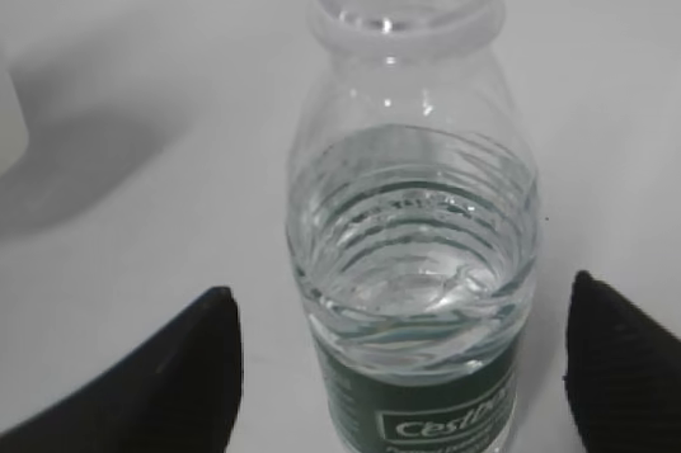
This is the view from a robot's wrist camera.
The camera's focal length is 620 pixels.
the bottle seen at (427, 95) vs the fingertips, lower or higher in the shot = higher
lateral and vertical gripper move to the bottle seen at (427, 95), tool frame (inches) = right: 0.7 and down: 1.0
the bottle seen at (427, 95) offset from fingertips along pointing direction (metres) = 0.242
